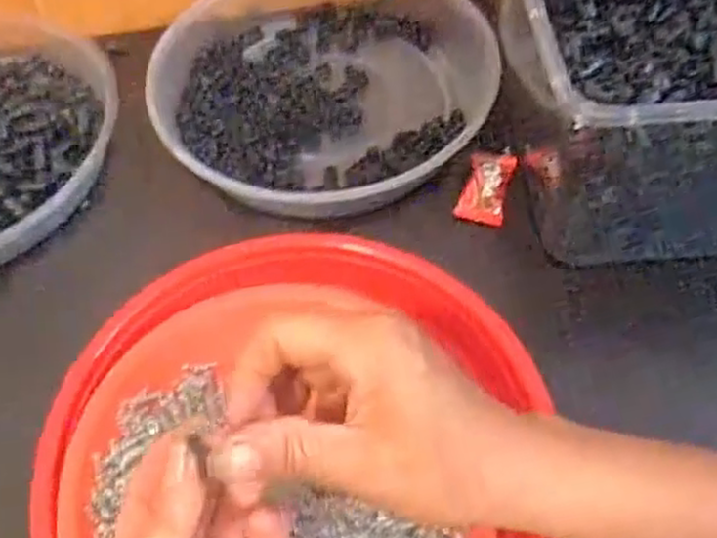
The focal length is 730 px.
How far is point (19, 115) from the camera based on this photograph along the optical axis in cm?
48.4

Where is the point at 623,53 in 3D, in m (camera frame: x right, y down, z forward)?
(0.143, -0.117, 0.402)

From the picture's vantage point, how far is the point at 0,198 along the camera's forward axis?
1.445 feet

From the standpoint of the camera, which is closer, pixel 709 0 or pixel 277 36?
pixel 709 0

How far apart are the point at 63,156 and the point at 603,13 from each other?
35.4cm

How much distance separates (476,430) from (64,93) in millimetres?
398

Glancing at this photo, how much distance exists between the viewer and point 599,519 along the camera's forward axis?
27.4 cm

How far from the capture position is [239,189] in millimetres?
442

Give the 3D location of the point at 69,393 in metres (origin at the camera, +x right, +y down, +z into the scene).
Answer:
(-0.147, 0.063, 0.368)

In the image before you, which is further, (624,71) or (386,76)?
(386,76)

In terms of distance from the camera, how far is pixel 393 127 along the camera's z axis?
1.619ft

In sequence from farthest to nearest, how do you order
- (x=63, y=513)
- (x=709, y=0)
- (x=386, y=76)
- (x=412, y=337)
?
(x=386, y=76), (x=709, y=0), (x=63, y=513), (x=412, y=337)

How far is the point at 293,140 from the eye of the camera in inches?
19.11

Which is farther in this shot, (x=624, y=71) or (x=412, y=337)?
(x=624, y=71)

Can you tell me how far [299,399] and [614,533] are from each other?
0.124 metres

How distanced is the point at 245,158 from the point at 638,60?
0.777 feet

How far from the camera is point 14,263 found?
450mm

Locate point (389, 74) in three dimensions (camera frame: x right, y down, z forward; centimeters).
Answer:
(2.2, -14.0, 52.3)

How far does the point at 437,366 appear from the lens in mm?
262

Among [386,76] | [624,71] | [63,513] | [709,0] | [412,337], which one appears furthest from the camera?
[386,76]

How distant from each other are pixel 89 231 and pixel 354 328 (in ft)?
0.903

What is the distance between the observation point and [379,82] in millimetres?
517

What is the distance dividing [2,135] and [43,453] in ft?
0.753
